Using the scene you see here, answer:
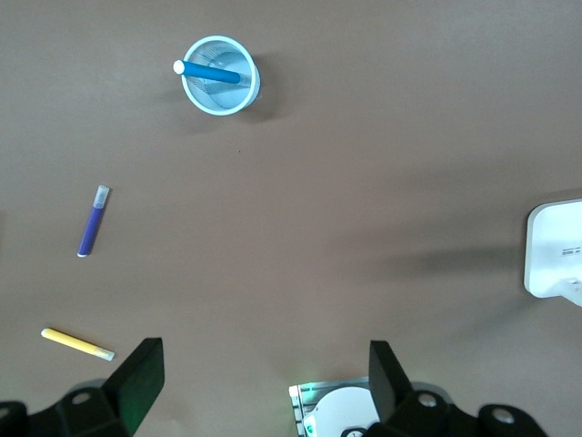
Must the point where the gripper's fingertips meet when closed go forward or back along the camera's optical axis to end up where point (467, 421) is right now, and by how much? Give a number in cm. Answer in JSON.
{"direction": "back", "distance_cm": 6.2}

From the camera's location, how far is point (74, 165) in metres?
0.553

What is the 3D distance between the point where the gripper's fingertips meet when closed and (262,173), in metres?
0.418

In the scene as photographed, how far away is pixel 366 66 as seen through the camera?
509 mm

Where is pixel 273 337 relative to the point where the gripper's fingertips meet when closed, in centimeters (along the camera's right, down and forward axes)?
(-2.6, 15.8, 48.8)

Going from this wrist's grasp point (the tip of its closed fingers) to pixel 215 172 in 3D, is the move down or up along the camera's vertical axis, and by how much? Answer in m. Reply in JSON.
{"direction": "up", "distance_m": 0.135}

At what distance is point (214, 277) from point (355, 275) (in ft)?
0.805

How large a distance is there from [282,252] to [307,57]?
0.306 metres

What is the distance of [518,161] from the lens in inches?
21.70

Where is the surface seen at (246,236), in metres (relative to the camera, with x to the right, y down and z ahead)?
(-0.078, 0.027, 0.590)

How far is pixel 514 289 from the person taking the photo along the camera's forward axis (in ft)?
2.037

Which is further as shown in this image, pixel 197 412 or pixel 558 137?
pixel 197 412

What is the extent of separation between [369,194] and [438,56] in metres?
0.222

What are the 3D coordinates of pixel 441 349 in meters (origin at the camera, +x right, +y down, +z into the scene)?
(0.280, 0.244, 0.660)

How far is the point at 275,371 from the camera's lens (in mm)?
676

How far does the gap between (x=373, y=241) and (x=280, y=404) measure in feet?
1.262

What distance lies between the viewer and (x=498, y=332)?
64.8 cm

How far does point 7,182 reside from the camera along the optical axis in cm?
56.2

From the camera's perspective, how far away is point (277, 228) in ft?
1.922

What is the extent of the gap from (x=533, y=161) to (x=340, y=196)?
0.309 m

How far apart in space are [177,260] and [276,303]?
189mm

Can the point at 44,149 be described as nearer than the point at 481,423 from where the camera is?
No

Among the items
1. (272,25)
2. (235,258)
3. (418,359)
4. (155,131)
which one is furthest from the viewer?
(418,359)

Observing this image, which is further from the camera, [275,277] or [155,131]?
[275,277]

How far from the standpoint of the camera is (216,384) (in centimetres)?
68.5

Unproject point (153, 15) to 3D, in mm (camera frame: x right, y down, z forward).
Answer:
(-197, -286, 489)

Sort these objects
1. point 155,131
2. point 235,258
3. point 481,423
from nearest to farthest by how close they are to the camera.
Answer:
point 481,423 → point 155,131 → point 235,258
